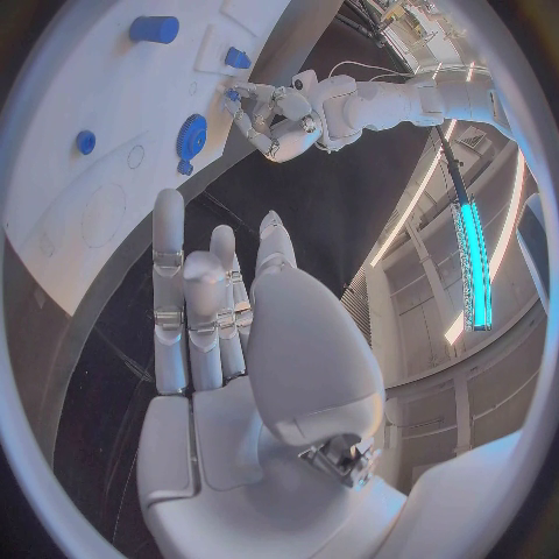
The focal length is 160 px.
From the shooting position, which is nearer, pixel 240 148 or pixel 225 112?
pixel 225 112

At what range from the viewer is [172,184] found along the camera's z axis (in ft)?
0.702

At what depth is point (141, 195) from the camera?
0.505 ft

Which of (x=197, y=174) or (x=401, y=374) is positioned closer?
(x=197, y=174)

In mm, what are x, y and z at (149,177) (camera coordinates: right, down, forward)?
(-163, -107, 152)

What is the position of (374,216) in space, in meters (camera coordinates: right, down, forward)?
(0.717, -0.361, 0.954)

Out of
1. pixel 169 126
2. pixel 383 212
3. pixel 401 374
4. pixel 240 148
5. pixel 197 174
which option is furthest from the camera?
pixel 401 374

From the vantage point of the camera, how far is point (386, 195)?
853 millimetres

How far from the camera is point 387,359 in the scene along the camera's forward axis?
1.630 meters

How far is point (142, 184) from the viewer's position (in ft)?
0.479

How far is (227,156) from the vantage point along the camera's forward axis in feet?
1.266

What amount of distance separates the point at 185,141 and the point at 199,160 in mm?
101

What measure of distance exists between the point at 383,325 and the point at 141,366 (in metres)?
2.524

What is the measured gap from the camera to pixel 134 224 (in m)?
0.166

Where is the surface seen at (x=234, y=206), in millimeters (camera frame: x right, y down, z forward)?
(-251, -373, 954)

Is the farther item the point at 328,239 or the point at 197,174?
the point at 328,239

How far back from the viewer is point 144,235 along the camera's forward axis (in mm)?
208

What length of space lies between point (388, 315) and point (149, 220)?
2811 millimetres

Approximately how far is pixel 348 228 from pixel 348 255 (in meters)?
0.202

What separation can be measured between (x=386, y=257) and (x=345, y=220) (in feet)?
8.625

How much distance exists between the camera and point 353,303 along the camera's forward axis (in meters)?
1.561

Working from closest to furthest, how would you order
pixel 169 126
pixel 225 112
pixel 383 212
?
pixel 169 126, pixel 225 112, pixel 383 212

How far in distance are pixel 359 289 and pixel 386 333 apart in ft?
2.416
